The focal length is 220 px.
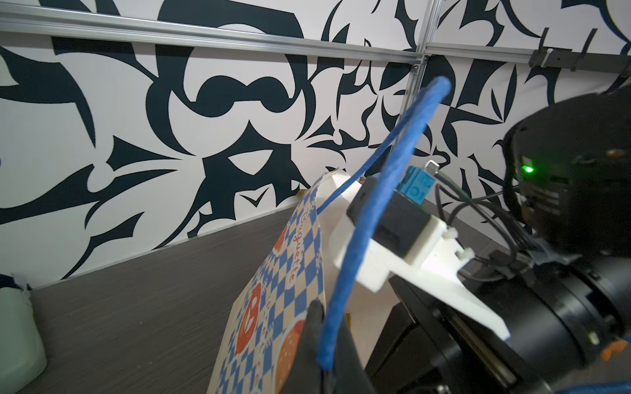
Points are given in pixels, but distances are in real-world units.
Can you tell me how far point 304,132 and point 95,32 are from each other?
432mm

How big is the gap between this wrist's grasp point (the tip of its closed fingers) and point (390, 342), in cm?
7.0

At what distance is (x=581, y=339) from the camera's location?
0.364ft

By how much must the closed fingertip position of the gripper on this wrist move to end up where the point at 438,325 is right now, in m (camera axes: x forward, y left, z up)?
(0.026, -0.063, -0.019)

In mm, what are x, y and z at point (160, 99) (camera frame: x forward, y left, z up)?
(418, 310, 158)

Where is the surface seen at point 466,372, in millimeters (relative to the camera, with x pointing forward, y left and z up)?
(111, -72, -87)

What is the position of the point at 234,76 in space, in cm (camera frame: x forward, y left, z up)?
(47.5, 19.3, 22.5)

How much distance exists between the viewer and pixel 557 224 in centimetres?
11.3

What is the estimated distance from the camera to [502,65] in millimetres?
605

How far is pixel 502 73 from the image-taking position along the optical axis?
23.95 inches

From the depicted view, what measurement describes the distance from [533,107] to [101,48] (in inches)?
36.38

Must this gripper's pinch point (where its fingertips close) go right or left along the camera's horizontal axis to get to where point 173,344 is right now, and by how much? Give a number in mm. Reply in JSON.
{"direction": "left", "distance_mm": 242}

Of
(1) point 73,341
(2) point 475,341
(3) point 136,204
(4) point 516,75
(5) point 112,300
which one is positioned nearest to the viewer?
(2) point 475,341

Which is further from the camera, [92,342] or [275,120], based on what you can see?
[275,120]

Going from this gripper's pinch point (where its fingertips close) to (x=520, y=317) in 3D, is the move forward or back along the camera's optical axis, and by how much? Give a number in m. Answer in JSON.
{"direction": "forward", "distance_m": 0.022}

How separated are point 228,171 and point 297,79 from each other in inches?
11.03

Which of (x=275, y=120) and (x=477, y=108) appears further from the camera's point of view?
(x=477, y=108)

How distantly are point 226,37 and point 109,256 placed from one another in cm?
49.5

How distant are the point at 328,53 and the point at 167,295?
0.602 meters

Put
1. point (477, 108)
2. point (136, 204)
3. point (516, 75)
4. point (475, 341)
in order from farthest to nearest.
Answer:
point (477, 108), point (516, 75), point (136, 204), point (475, 341)

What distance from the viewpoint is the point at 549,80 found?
0.538 m

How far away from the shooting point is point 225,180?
562mm

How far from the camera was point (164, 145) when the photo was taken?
0.454 meters

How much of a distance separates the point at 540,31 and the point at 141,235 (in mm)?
1043

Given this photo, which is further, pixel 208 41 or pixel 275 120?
pixel 275 120

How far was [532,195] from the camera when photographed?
112 millimetres

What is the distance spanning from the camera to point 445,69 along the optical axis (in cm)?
72.3
